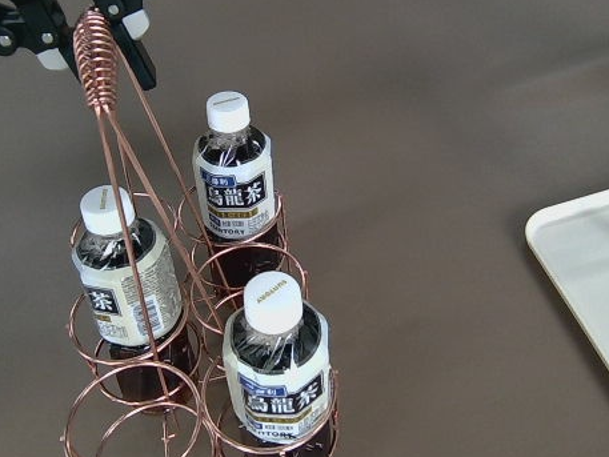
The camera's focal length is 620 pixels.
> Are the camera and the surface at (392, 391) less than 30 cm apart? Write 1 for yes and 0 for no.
0
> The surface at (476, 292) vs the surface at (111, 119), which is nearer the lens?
Looking at the surface at (476, 292) and the surface at (111, 119), what sits nearer the lens is the surface at (111, 119).
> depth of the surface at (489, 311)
The distance between the lens and the surface at (489, 311) is 55.8 cm.
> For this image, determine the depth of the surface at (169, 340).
Seen from the camera, the surface at (169, 340) lies at a depth of 44.6 cm.
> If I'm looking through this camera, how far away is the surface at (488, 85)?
The camera sees the surface at (488, 85) at a depth of 76.8 cm.
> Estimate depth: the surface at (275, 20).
From the lens, the surface at (275, 20) is about 96.5 cm away.
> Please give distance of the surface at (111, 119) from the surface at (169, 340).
The 3D distance between the surface at (111, 119) and the surface at (169, 340) comes to 20.3 cm.
